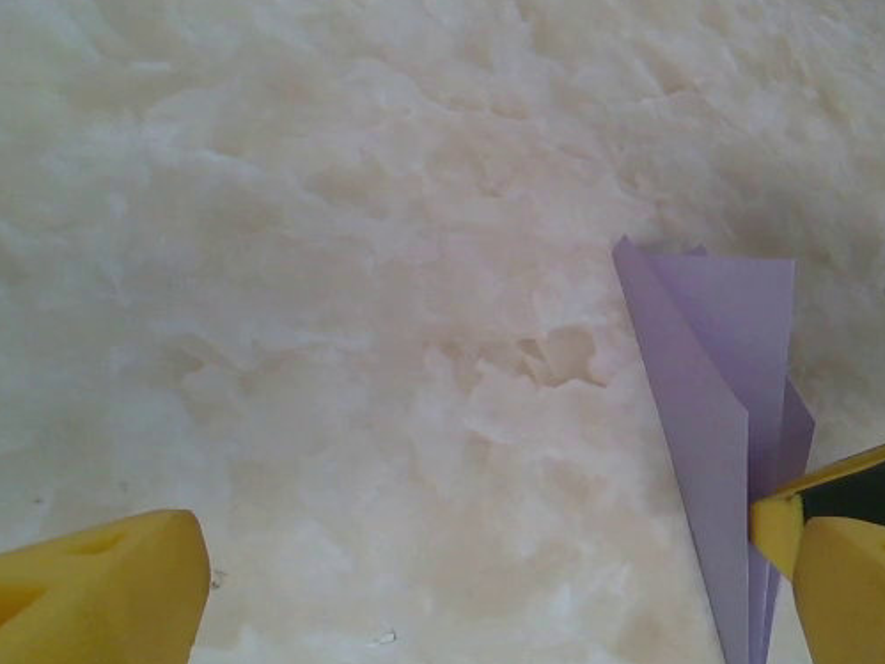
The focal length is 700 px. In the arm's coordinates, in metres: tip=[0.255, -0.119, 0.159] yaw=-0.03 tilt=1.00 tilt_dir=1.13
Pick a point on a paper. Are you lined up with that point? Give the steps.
Paper: pixel (710, 316)
Going straight down, the gripper lands at: (241, 578)
Error right in the image ≈ 0.167 m
Error up in the image ≈ 0.107 m
Image right, in the arm's axes = (cos(yaw), sin(yaw)) = (cos(-0.03), sin(-0.03)) = (1.000, -0.030)
Image up, in the arm's axes = (-sin(yaw), cos(yaw)) = (0.030, 1.000)
Move = error right · image right + error up · image up = 0.167 · (1.000, -0.030) + 0.107 · (0.030, 1.000) = (0.170, 0.102) m
Target = tip + move = (0.255, -0.119) + (0.170, 0.102) = (0.425, -0.017) m
Length of the move = √(0.170² + 0.102²) = 0.198 m
Lined up (within 0.02 m)? 0.198 ≥ 0.02, so no
